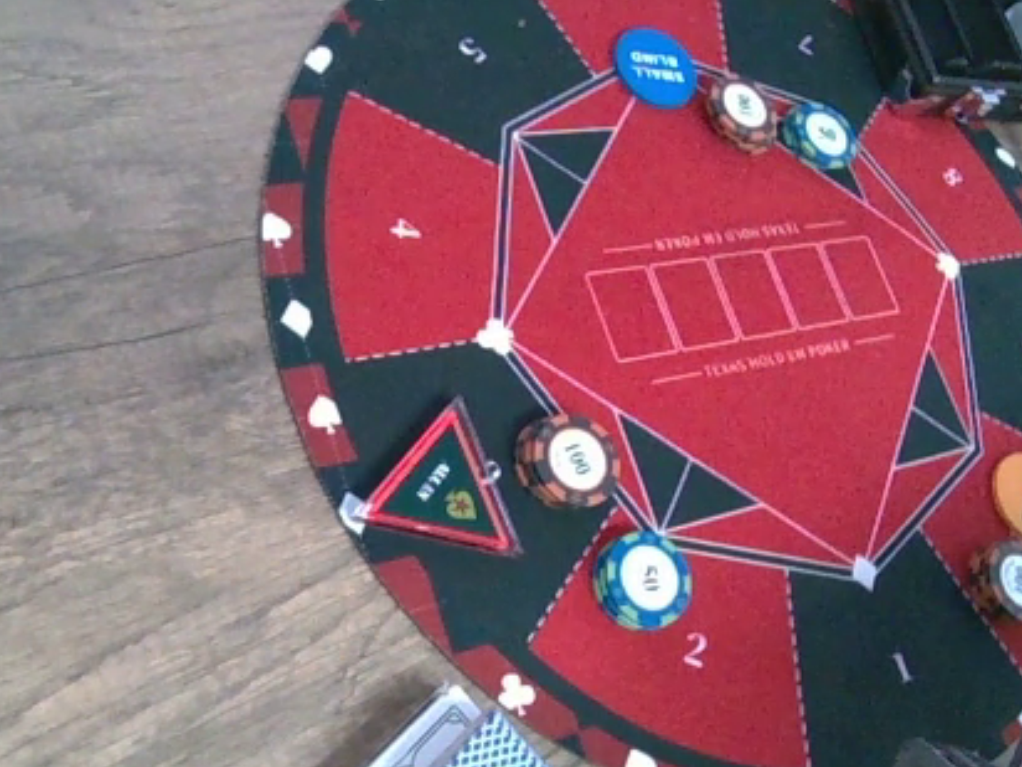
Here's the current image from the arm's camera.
Input: Imagine looking back at the camera from the far side of the scene. Would the triangular marker at (437, 495) be on your left or right compared to the blue chip at (653, 63)?
Output: Right.
Input: If you nudge a selection box from the blue chip at (653, 63) to the triangular marker at (437, 495) on this image using arrow keys, do you press right or left?
Output: Left.
